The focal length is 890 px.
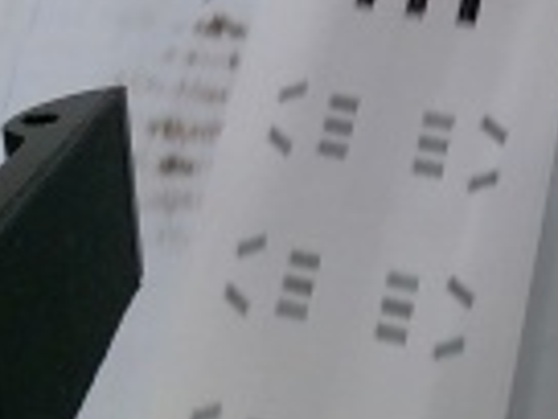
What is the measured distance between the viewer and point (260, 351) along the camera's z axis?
22.4 centimetres

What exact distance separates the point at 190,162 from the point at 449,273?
9.0 centimetres

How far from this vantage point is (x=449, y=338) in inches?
8.44

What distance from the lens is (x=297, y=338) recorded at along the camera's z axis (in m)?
0.222

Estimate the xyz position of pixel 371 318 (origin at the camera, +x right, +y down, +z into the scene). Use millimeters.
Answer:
(23, 26, 220)

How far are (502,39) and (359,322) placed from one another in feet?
0.270

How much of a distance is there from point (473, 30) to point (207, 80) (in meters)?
0.086

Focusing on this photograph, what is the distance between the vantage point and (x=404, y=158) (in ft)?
0.743

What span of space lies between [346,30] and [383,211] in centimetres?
5.1

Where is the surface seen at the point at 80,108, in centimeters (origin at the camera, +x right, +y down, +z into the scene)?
(-2.2, -1.1, 10.2)

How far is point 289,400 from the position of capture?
0.219 m

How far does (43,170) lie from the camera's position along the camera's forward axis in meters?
0.087

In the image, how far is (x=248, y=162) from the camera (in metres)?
0.235

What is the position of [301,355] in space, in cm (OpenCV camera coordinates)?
(0.6, 3.5, 22.1)

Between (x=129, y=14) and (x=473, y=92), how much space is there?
0.389 ft

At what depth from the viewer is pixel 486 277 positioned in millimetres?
216

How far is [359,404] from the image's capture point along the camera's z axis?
8.49 inches
